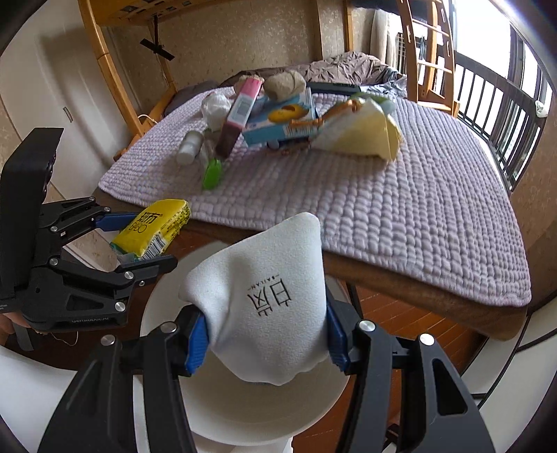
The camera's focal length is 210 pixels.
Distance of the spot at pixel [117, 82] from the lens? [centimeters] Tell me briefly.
69.4 cm or so.
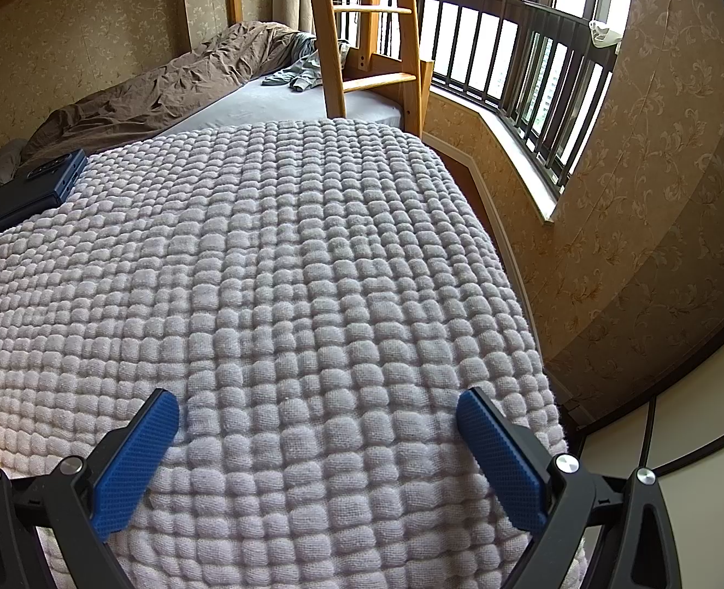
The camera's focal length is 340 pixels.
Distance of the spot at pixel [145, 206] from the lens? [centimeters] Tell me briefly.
16.6 cm or so.
